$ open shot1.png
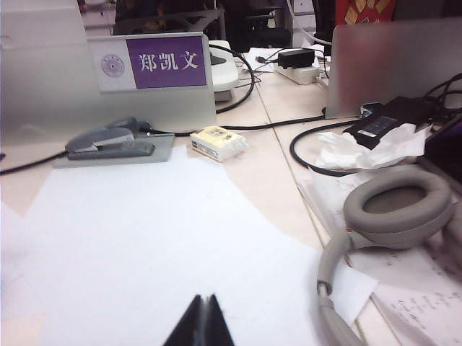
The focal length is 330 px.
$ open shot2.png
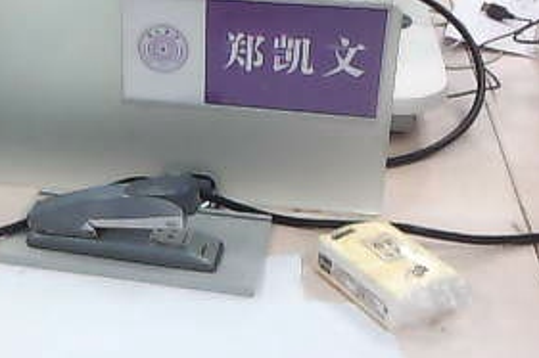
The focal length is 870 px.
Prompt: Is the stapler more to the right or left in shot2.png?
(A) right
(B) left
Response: (B)

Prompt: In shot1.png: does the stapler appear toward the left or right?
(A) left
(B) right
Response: (A)

